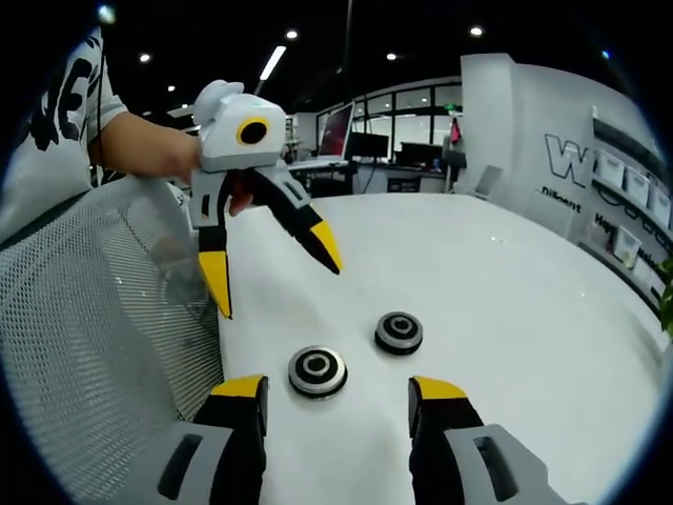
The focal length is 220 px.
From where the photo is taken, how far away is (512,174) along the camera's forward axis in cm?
135.6

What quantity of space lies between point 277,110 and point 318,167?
1.932 feet

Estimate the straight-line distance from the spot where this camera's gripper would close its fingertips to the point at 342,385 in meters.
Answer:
0.03

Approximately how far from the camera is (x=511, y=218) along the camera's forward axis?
0.67m

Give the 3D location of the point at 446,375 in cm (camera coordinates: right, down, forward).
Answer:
(9.1, 8.9, 15.7)

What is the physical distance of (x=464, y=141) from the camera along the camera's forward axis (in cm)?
172.2

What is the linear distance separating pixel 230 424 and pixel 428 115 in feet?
11.80

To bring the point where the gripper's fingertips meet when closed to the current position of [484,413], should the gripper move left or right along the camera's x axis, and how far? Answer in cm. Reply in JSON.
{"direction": "right", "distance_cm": 11.0}

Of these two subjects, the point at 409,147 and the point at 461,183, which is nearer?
the point at 461,183

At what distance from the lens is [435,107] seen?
2.32m

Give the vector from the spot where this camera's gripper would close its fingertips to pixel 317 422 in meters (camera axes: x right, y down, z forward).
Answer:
(-0.019, 0.044, 0.002)

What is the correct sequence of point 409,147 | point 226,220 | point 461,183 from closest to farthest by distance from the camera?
point 226,220 → point 461,183 → point 409,147

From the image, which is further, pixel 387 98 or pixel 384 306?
pixel 387 98

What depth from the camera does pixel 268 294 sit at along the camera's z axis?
0.824 feet

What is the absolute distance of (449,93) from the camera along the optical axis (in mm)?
2023

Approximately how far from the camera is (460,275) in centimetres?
29.5

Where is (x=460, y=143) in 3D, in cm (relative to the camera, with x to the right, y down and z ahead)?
(125.3, -129.3, 177.8)

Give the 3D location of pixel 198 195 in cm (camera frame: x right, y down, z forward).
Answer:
(-11.8, -6.2, 15.4)

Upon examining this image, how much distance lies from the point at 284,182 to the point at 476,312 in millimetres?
255

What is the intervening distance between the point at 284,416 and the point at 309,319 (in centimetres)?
10.3

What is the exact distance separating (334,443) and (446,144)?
8.210 feet

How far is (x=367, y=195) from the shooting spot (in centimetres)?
74.2

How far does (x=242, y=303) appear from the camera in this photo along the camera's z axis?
0.23 m

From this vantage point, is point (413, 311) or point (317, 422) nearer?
point (317, 422)

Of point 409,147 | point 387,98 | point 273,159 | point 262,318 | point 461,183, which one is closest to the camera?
point 273,159

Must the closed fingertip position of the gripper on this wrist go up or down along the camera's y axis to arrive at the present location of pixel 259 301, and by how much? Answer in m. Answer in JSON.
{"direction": "up", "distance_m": 0.025}

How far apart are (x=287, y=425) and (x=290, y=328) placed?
9.7cm
